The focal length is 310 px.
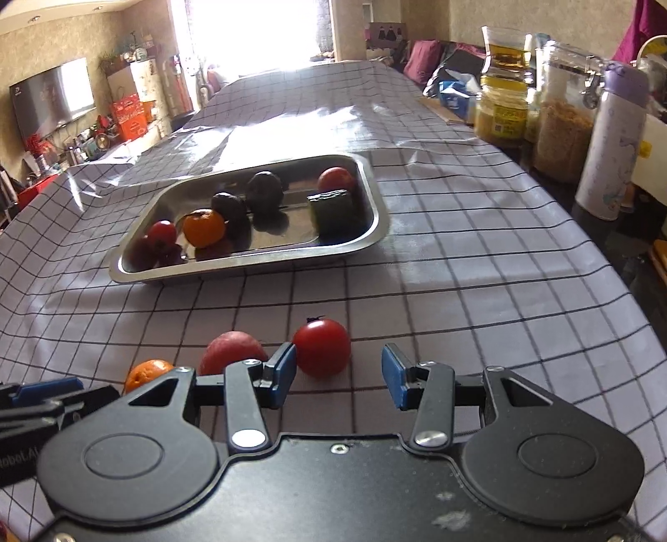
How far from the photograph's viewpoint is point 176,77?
3.16 m

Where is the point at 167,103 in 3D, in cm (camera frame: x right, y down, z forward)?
(-242.7, -236.1, 334.9)

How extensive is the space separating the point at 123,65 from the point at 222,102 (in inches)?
145.09

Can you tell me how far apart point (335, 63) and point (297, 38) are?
149.23 inches

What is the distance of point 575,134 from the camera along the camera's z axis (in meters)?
0.28

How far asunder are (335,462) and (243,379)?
41mm

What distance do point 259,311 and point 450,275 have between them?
0.14m

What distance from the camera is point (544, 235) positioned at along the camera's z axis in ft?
0.83

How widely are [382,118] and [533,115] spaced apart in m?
0.28

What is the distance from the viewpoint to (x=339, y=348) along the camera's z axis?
16.4cm

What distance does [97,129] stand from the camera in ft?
8.18

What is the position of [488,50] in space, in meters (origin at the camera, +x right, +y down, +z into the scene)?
(0.221, -0.337, 0.341)

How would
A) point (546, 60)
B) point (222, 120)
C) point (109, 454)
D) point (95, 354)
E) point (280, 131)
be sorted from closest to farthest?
point (109, 454) < point (95, 354) < point (546, 60) < point (280, 131) < point (222, 120)

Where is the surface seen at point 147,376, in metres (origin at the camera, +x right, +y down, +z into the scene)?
(-0.108, 0.057, 0.142)

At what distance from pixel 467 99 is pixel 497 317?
452 millimetres

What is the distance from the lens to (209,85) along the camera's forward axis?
355.7cm

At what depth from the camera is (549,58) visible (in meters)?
0.25

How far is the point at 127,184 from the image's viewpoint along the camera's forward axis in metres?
0.46

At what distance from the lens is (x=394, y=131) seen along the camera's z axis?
45.8 centimetres

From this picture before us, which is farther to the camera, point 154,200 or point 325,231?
point 154,200

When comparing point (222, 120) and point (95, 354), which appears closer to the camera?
point (95, 354)

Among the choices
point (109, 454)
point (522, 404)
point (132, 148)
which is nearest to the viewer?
point (109, 454)

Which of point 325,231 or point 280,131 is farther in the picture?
point 280,131
